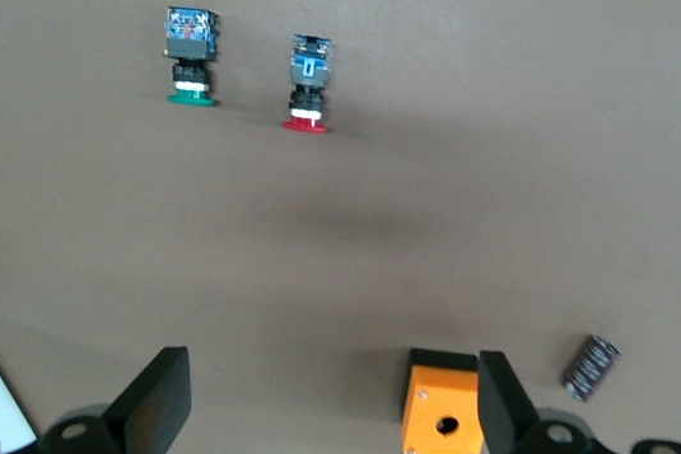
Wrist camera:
How far must I translate sideways so my jaws align with the orange box seen at (439, 420)? (in mm) Format: JSON Use signs: + is right. -> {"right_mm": 78}
What's the approach-axis offset to the orange box seen at (439, 420) from the fingertips? (in mm) Format: JSON -> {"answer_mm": 277}
